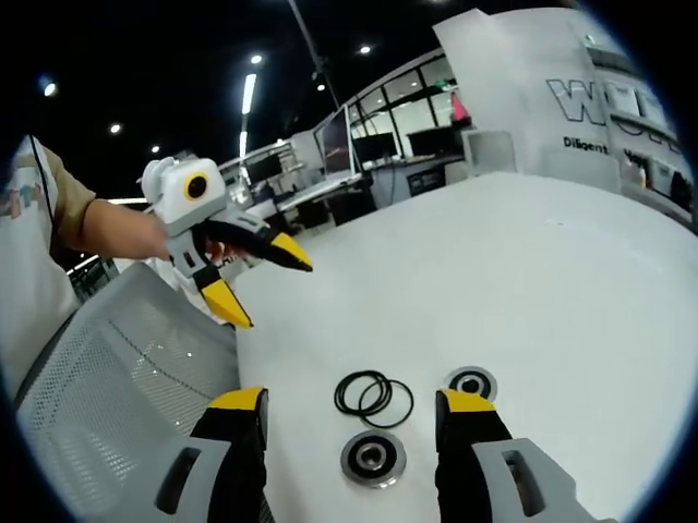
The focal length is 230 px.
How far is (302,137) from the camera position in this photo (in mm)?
4109

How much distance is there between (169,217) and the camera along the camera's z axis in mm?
164

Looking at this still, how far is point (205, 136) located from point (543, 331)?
452.1 centimetres

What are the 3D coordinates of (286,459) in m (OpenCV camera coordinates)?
(-0.051, 0.144, 0.133)

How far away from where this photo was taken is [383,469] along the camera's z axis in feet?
0.333

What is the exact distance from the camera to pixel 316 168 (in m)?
4.318

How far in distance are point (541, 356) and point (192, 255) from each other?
0.331 meters

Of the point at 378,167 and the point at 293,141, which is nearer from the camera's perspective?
the point at 378,167

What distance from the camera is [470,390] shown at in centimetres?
13.2

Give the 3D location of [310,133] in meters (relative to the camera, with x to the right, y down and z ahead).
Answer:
(-0.879, -3.022, 4.142)

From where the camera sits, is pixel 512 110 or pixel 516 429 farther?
pixel 512 110

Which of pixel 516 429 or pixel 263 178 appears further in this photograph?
pixel 263 178

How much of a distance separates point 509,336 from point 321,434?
7.49 inches

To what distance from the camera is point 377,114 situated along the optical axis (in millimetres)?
3364

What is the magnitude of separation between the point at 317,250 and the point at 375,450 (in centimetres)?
45.6

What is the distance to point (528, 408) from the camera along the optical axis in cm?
11.3

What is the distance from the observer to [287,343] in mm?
263
